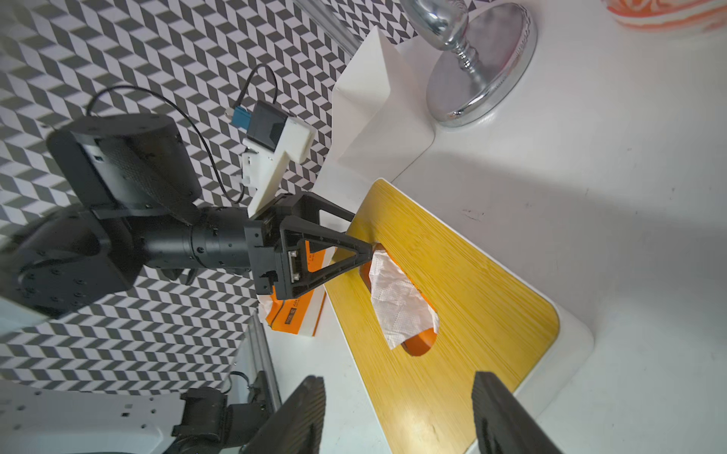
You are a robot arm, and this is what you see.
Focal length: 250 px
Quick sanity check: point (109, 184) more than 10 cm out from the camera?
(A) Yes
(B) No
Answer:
(A)
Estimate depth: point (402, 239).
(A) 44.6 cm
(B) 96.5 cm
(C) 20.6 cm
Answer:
(C)
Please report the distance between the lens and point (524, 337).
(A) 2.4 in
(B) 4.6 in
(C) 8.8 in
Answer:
(B)
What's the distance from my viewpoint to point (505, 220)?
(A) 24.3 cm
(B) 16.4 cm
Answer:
(A)
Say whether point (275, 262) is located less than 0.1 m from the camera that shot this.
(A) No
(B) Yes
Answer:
(A)
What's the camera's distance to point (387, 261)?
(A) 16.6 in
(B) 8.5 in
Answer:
(B)
